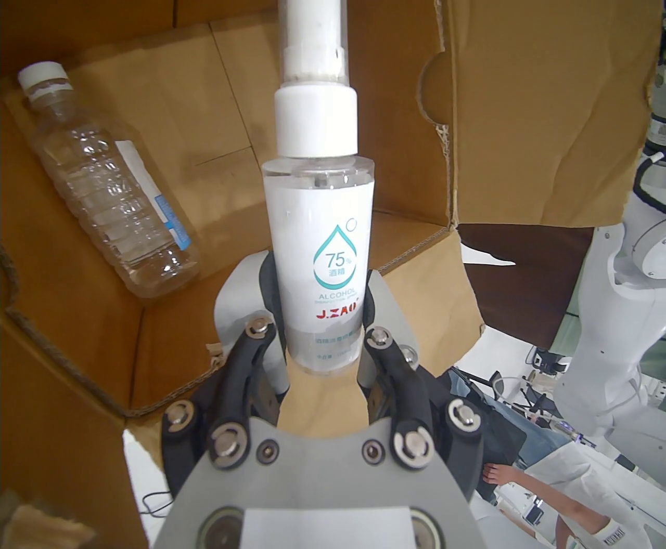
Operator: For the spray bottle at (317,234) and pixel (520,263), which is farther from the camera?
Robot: It would be pixel (520,263).
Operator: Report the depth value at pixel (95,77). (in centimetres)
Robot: 18.4 cm or so.
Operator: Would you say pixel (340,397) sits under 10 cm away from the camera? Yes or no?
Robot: No.
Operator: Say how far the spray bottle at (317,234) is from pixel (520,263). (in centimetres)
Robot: ~78.5 cm
